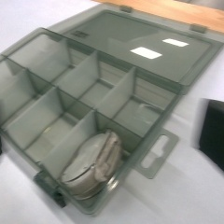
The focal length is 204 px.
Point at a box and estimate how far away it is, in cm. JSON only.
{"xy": [75, 88], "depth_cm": 22.2}
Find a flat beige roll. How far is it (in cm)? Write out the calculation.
Pixel: (93, 165)
Edge pixels: (72, 194), (116, 135)
Span in pixels = √((116 − 72)² + (194 − 135)²) = 74 px
Physical span ≈ 5.7 cm
Distance from the camera = focal length × physical span / span in pixels = 204 × 5.7 / 74 = 15.7 cm
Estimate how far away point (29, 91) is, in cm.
23.6
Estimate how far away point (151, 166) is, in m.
0.14
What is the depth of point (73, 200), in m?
0.13
